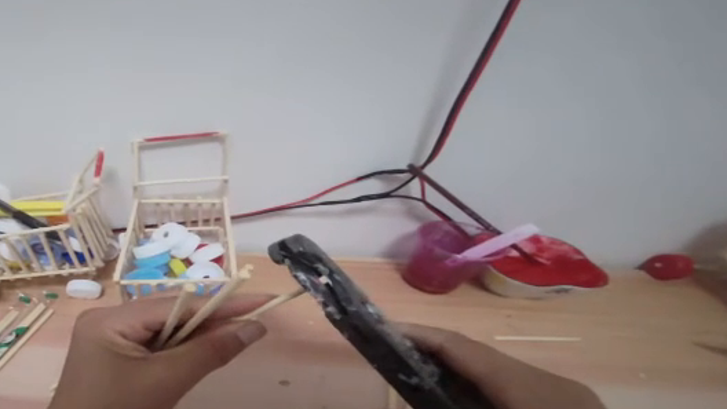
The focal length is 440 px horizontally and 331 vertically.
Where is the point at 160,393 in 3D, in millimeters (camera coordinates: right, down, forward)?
(-79, 108, 164)

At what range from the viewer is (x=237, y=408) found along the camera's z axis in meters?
0.289

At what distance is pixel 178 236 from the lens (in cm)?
35.2

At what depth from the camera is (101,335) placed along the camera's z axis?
16.5 centimetres

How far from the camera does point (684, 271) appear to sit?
582 mm

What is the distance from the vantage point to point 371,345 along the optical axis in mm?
208

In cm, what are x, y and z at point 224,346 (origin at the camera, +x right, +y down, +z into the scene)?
(-5.8, 8.7, 19.3)

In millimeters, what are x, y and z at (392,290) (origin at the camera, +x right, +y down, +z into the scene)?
(26, 110, 467)

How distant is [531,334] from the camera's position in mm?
454

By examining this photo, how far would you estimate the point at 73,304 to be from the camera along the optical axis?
31.7 centimetres

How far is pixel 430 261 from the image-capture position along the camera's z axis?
0.458 meters

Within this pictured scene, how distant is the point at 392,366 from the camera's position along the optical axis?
210 mm
